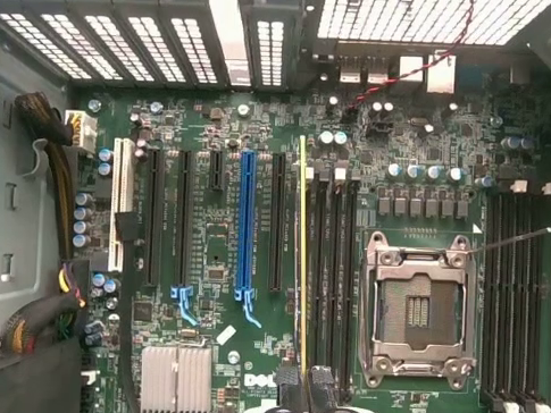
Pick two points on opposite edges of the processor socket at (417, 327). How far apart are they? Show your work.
Actual size ~ 8.3 cm
Edge pixels: (416, 376), (419, 249)
Apparent size = sqrt((419 - 416)**2 + (376 - 249)**2) = 127 px
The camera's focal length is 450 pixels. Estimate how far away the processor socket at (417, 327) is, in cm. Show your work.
Depth = focal length * actual size / apparent size = 450 * 8.3 / 127 = 29.4 cm
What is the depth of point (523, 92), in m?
0.30
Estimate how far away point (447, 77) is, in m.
0.27
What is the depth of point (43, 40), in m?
0.23
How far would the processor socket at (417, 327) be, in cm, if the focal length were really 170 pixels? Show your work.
Depth = focal length * actual size / apparent size = 170 * 8.3 / 127 = 11.1 cm
